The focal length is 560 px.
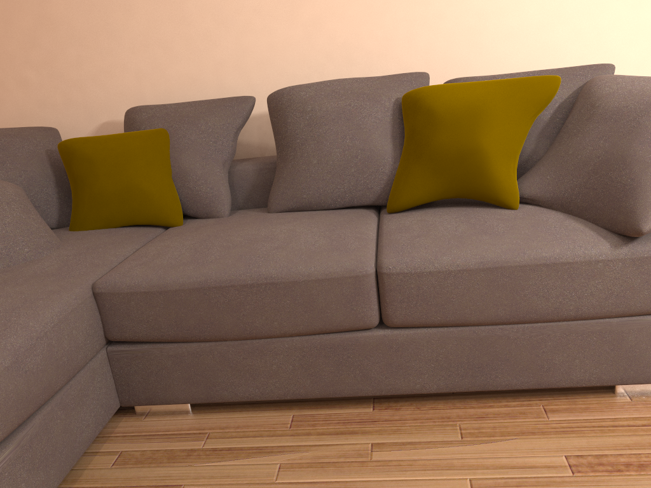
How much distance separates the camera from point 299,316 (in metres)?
1.90

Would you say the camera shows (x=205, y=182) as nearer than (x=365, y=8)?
Yes

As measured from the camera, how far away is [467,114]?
7.13 feet

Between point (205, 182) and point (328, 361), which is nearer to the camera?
point (328, 361)

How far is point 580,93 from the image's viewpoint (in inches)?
88.5

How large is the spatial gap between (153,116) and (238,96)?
0.44 meters

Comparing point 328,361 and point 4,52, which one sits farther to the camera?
point 4,52

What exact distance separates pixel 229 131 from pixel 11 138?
3.50 ft

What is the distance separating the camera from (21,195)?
8.13ft

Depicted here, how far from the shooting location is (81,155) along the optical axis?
2648 mm

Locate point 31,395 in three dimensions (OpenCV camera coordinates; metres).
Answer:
(-0.84, 0.43, 1.61)

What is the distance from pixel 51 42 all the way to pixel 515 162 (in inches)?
103

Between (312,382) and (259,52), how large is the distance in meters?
1.89

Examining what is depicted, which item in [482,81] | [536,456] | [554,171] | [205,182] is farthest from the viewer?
[205,182]

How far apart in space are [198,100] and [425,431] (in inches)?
87.0

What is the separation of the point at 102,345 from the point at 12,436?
49 cm

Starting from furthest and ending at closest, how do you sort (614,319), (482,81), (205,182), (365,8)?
(365,8), (205,182), (482,81), (614,319)

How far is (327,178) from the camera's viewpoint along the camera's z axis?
8.13 feet

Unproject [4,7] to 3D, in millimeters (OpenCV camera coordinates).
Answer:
(-1782, -1310, 3127)

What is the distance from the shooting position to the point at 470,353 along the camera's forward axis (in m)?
1.89

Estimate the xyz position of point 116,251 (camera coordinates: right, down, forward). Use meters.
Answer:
(-0.85, 0.03, 2.29)

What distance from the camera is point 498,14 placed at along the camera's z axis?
2877 millimetres

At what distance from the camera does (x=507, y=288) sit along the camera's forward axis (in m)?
1.79
